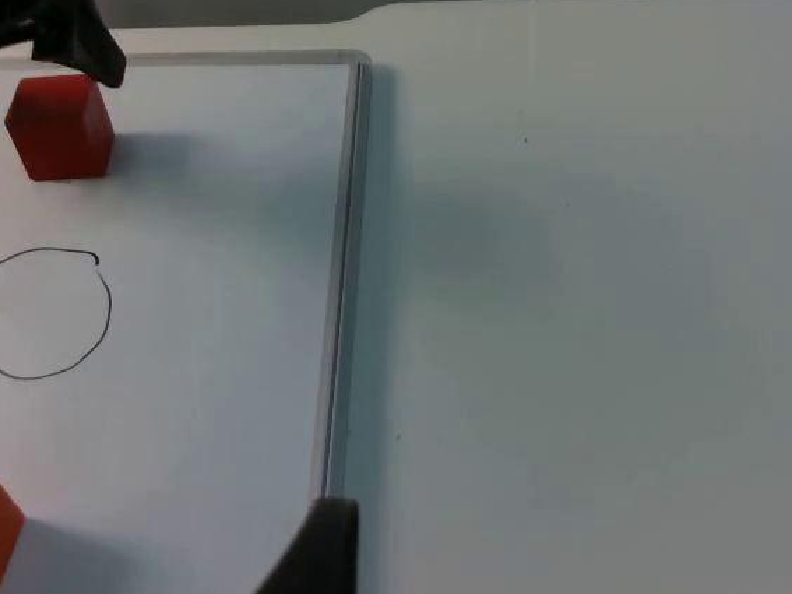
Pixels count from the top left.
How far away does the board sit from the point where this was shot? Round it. The camera is 0.51 m from the board.
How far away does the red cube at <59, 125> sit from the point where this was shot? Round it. The camera is 0.54 m from the red cube at <59, 125>.
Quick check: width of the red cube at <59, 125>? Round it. That'd be about 0.07 m.
